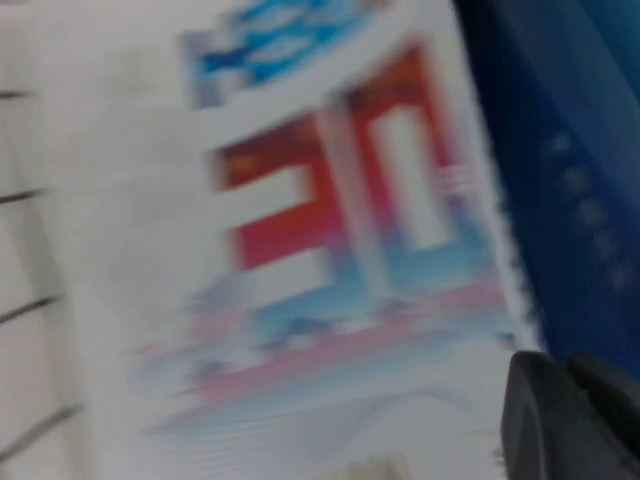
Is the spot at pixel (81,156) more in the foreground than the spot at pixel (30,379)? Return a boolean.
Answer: False
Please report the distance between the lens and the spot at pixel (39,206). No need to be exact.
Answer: 25 cm.
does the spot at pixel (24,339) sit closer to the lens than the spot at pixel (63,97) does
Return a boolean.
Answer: True
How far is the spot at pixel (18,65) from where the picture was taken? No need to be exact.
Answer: 26 cm.
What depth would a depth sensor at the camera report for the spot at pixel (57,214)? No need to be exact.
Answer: 25 cm.
